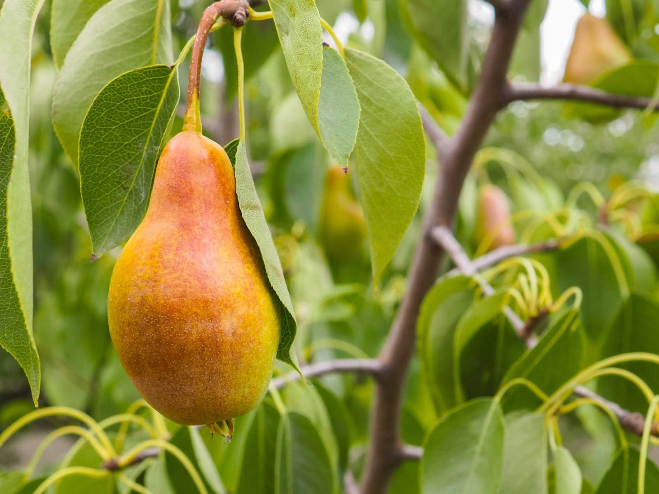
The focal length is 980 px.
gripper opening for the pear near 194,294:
2.1in
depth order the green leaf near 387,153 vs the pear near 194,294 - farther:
The green leaf
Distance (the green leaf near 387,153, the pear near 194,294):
4.2in
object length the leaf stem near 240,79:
1.6in
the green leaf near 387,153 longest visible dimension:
3.4in
